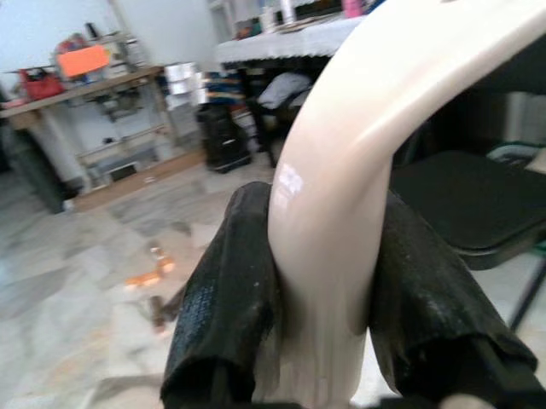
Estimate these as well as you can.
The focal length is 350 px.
Prompt: Distance of the spot at 97,386 from the lens?
(1) 97.9 centimeters
(2) 64.9 centimeters
Response: 1

Prompt: I want to know how far the spot at 525,359 is from the camera.
(1) 6.4 centimeters
(2) 3.9 centimeters
Response: 1

Prompt: Could you estimate how far the spot at 376,145 is from the camera?
(1) 10.1 centimeters
(2) 6.4 centimeters
Response: 2

Prompt: Looking at this photo, what's the depth of the spot at 333,329?
(1) 4.5 centimeters
(2) 6.9 centimeters
(3) 2.9 centimeters
Response: 2

Prompt: distance camera the spot at 165,315
(1) 114.6 centimeters
(2) 217.2 centimeters
Response: 1

Prompt: what depth is the spot at 527,372 at
(1) 46.6 centimeters
(2) 23.8 centimeters
(3) 12.1 centimeters
(4) 6.2 centimeters
Response: 4

Prompt: Calculate the distance from the spot at 333,329 to the spot at 525,359.
(1) 1.3 centimeters
(2) 3.5 centimeters
(3) 2.2 centimeters
Response: 2

